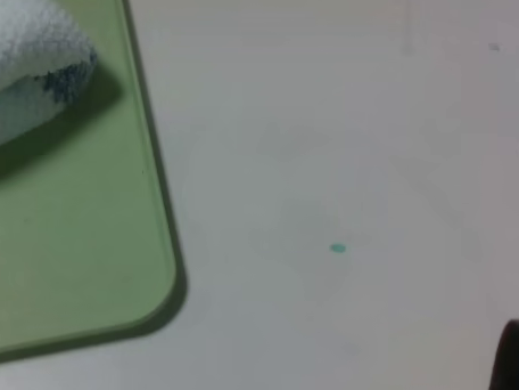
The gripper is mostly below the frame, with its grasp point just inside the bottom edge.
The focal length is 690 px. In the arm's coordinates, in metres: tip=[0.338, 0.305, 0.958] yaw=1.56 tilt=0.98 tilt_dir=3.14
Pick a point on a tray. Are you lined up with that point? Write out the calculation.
Tray: at (34, 266)
Spot straight below the gripper: below the image
Offset right in the image ~ -0.086 m
Offset up in the image ~ 0.152 m
Image right, in the arm's axes = (cos(yaw), sin(yaw)) = (cos(1.56), sin(1.56)) = (0.011, 1.000)
Image up, in the arm's axes = (-sin(yaw), cos(yaw)) = (-1.000, 0.011)
Move = offset right * image right + offset up * image up = -0.086 * (0.011, 1.000) + 0.152 * (-1.000, 0.011) = (-0.153, -0.084) m
New position = tip + move = (0.338, 0.305) + (-0.153, -0.084) = (0.185, 0.221) m
Distance to move = sqrt((-0.153)**2 + (-0.084)**2) = 0.175 m
Lined up (within 0.02 m)? 0.175 >= 0.02, so no
